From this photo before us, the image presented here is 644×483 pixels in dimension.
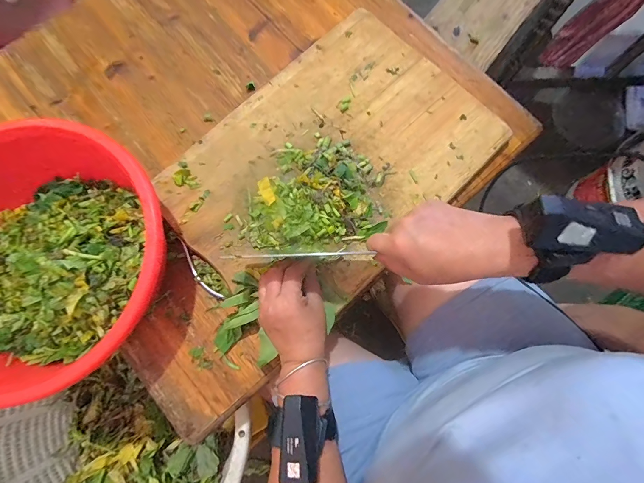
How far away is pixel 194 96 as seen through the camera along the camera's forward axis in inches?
19.31

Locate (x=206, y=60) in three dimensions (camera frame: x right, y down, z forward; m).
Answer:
(-0.181, -0.284, 0.506)

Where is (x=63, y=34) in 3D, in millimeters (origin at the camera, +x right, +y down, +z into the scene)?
(-416, -334, 523)

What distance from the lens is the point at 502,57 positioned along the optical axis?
0.759 m

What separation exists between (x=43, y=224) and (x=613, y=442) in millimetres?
567

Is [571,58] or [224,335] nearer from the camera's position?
[224,335]

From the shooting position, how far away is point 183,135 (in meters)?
0.476

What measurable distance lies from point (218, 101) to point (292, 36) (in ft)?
0.538

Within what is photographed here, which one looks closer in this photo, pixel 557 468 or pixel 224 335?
pixel 557 468

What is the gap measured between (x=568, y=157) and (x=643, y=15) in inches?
14.35

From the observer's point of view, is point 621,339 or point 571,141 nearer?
point 621,339

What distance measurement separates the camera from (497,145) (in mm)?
439

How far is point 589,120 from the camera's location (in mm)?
888

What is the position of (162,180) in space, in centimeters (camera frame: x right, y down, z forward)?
(-22.1, -8.4, 44.7)

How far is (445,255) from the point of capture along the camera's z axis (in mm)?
261

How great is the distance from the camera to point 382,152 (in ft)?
1.462

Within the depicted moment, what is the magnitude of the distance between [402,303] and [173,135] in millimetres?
426

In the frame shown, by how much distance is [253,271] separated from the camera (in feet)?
1.332

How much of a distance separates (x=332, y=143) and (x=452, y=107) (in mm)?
182

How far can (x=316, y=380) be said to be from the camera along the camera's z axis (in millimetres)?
339

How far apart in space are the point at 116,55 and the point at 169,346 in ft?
1.520

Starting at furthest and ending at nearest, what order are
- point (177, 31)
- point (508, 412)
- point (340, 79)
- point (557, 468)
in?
point (177, 31) > point (340, 79) > point (508, 412) > point (557, 468)

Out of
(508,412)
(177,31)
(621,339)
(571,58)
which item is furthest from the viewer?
(571,58)
